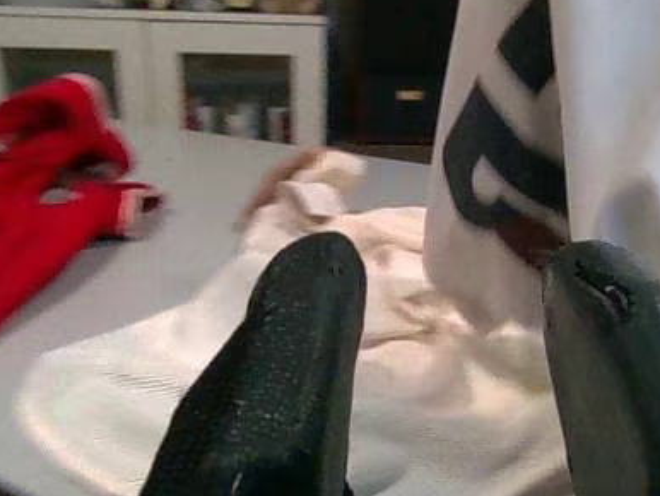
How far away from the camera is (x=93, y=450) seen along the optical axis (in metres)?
0.359

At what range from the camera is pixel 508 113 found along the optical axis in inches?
10.53

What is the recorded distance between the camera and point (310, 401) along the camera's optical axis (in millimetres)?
64

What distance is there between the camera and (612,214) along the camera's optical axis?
7.40 inches

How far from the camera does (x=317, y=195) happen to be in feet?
1.969

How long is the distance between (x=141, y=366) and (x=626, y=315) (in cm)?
38.2

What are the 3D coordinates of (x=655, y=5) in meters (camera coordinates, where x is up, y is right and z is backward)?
(0.068, 0.092, -0.187)

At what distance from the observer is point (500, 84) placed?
0.867 feet

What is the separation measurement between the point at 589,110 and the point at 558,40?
0.084ft

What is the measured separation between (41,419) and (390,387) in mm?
180

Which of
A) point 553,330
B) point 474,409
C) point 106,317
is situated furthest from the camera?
point 106,317

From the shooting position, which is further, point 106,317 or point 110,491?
point 106,317

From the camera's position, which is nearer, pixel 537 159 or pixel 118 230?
pixel 537 159

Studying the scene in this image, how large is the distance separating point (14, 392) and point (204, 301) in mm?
121

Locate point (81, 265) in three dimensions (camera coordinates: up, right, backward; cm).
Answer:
(-1.4, -19.9, -59.0)

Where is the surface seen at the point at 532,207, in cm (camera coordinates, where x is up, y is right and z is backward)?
(1.6, 8.2, -27.5)

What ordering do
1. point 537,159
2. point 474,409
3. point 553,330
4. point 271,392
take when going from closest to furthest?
1. point 271,392
2. point 553,330
3. point 537,159
4. point 474,409

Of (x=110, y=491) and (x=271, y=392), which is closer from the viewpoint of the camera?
(x=271, y=392)

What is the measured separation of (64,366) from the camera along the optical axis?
1.374ft

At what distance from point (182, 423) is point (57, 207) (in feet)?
1.896

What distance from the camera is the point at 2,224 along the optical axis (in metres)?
0.577

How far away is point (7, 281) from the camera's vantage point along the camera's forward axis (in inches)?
19.97
